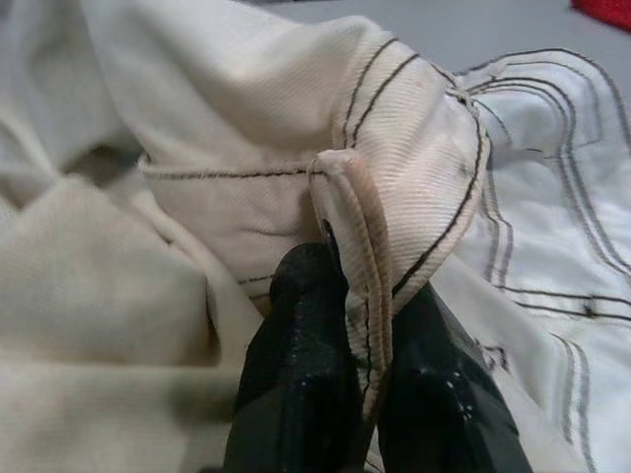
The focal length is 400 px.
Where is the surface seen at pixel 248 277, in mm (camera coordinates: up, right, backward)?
(-10, -18, -103)

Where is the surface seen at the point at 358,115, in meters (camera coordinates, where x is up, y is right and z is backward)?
(0.025, 0.008, -0.080)

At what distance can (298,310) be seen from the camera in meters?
0.061

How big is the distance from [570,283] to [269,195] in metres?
0.157

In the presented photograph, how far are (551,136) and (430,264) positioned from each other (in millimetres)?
197

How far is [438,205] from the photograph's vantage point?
0.065 metres

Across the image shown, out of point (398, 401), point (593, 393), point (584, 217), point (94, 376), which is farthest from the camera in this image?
point (584, 217)

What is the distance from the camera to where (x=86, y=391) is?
7.6 centimetres

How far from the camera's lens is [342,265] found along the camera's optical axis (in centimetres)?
6.3

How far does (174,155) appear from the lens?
0.354 ft

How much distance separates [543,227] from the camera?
209 mm

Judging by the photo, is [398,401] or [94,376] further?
[94,376]

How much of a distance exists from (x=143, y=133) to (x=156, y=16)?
0.098 ft

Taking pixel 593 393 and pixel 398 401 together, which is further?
pixel 593 393

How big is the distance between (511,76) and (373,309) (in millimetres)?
206

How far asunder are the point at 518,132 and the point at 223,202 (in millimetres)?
175

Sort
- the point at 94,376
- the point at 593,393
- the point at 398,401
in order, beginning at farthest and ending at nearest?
the point at 593,393, the point at 94,376, the point at 398,401

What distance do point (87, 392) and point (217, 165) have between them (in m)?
0.059

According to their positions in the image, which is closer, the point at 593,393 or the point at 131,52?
the point at 131,52

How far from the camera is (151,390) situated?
8.1cm

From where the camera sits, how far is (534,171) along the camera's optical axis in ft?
0.745

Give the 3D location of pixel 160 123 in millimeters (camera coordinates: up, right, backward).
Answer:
(31, -43, -108)

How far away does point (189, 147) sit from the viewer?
0.348ft
